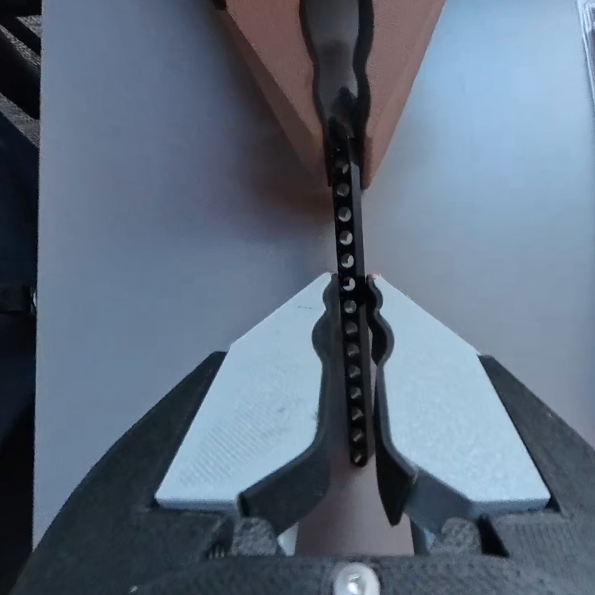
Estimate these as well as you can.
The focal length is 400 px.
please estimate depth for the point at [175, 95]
I'd estimate 18.4 centimeters.

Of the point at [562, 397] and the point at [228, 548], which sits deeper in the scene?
The point at [562, 397] is farther.

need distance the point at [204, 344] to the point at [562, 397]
Straight line: 14.3 centimeters.

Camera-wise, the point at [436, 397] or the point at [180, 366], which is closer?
I'd say the point at [436, 397].

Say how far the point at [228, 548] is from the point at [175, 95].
Just about 17.9 centimeters.

